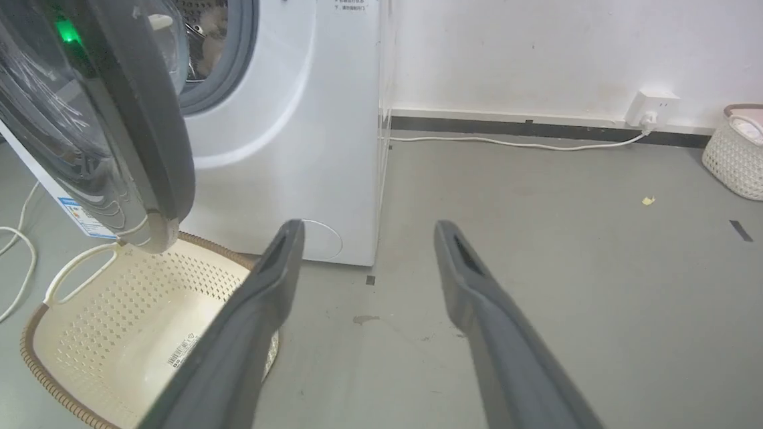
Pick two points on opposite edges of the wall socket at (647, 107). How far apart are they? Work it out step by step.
Actual size ≈ 11.8 cm
Edge pixels: (629, 106), (676, 111)
Apparent size = sqrt((676 - 629)^2 + (111 - 106)^2) = 47 px
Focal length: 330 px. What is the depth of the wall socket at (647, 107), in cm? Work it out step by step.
Distance = focal length * actual size / apparent size = 330 * 11.8 / 47 = 82.9 cm
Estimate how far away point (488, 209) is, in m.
0.755
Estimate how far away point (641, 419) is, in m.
0.443
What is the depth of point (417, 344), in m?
0.537
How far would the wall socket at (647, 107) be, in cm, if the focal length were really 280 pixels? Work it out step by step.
Distance = focal length * actual size / apparent size = 280 * 11.8 / 47 = 70.3 cm
